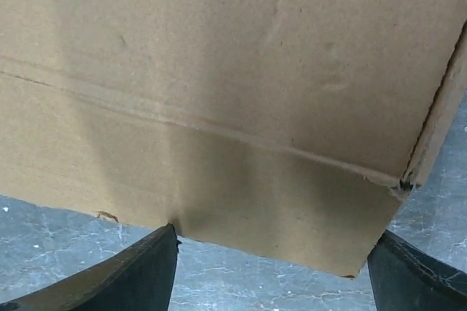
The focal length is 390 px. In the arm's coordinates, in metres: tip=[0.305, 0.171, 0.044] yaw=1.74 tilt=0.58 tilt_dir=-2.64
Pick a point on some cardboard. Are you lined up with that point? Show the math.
Cardboard: at (256, 100)
Spot straight below the gripper: (270, 236)
Gap right in the picture ~ 0.004 m
Gap up in the picture ~ 0.055 m
Picture right, in the arm's axes = (cos(yaw), sin(yaw)) = (cos(1.74), sin(1.74)) = (-0.168, 0.986)
Picture up, in the arm's axes = (-sin(yaw), cos(yaw)) = (-0.986, -0.168)
Move = gap right * picture right + gap up * picture up = 0.004 * (-0.168, 0.986) + 0.055 * (-0.986, -0.168) = (-0.055, -0.005) m
Target = tip + move = (0.305, 0.171) + (-0.055, -0.005) = (0.250, 0.166) m
Length of the move = sqrt((-0.055)**2 + (-0.005)**2) = 0.055 m
Lined up (within 0.02 m)? 0.055 >= 0.02, so no
